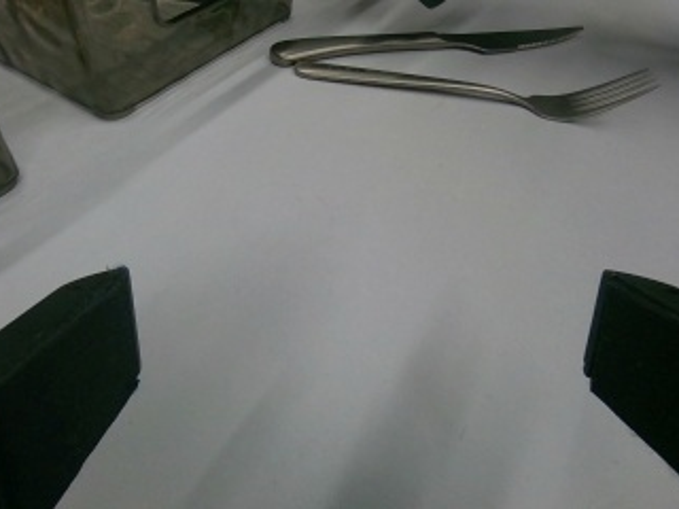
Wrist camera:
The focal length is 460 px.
Please report the distance between the lens and the point at 516,300. Around 0.179 meters.
What's the distance between the point at 548,208 and the point at 272,357? Around 0.145 meters.
checking depth order, the point at 548,208 or the point at 272,357 nearer the camera? The point at 272,357.
